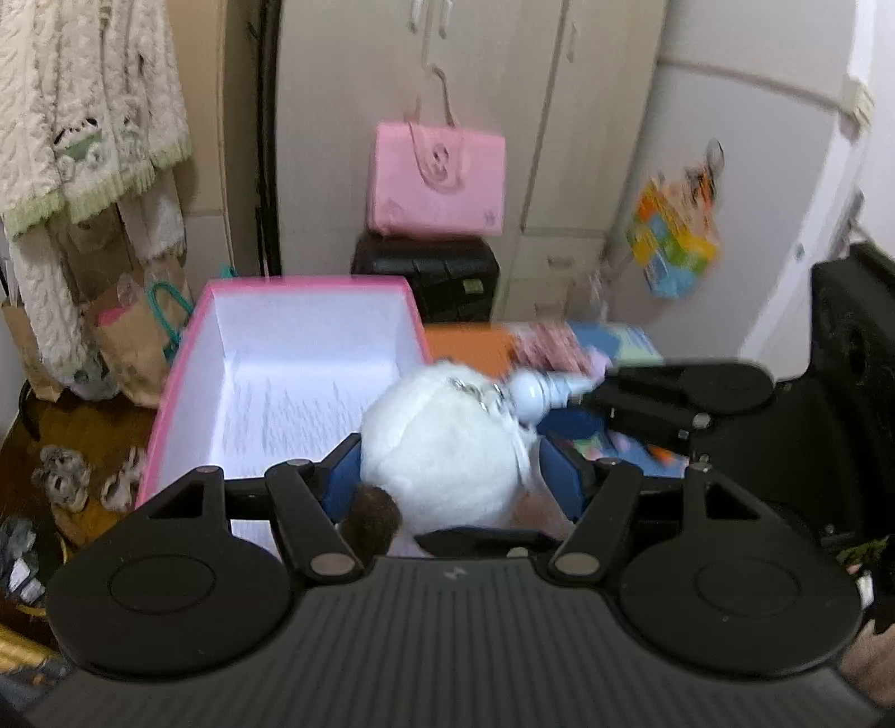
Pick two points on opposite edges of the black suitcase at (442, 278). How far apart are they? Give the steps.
True size ≈ 35.7 cm
Edge pixels: (351, 273), (498, 282)
Apparent size = √((498 - 351)² + (282 - 273)²) = 147 px
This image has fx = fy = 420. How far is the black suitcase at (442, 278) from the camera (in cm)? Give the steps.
Distance = focal length × true size / apparent size = 420 × 35.7 / 147 = 102.0 cm
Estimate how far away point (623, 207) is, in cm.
123.6
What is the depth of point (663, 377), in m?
0.187
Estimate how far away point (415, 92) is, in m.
0.875
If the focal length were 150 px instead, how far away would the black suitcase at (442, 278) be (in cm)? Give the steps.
Distance = focal length × true size / apparent size = 150 × 35.7 / 147 = 36.4 cm
